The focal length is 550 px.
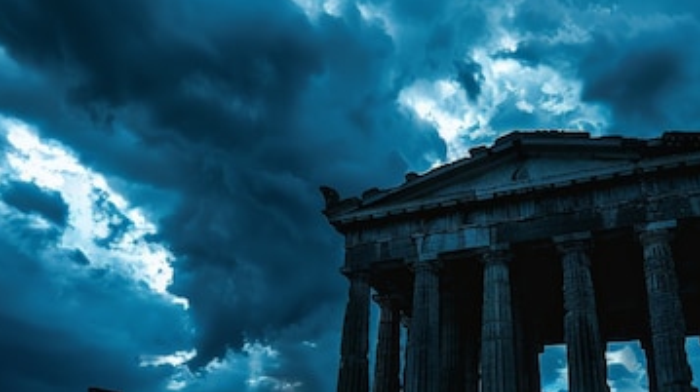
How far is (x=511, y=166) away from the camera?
62.5 ft

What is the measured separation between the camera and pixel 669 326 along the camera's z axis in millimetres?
14557

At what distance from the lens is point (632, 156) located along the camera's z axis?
16828mm

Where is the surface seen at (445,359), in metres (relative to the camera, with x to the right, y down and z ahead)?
(3.45, 5.85, 19.07)

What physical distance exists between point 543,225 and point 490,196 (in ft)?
6.66

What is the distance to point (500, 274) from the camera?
17.8 meters

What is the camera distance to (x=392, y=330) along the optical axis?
69.7 ft

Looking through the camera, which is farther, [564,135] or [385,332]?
[385,332]

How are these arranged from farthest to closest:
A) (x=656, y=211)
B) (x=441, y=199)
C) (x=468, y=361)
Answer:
1. (x=468, y=361)
2. (x=441, y=199)
3. (x=656, y=211)

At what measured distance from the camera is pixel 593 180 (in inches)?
671

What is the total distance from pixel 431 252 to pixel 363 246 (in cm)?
274

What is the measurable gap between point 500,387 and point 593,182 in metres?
7.15

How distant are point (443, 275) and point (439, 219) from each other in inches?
81.4

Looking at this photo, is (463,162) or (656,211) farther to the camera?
(463,162)

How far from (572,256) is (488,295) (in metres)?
2.98

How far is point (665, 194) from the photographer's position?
16092 mm

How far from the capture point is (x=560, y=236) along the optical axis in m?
17.2

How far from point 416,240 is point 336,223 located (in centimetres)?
322

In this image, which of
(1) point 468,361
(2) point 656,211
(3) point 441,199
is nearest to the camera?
(2) point 656,211

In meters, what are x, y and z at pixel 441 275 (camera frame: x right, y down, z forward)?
(3.36, 2.90, 19.45)

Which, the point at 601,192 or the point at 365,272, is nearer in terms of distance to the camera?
the point at 601,192

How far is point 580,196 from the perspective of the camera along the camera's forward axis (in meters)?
17.4

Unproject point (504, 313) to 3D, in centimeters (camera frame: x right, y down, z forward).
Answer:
(504, 381, 1727)
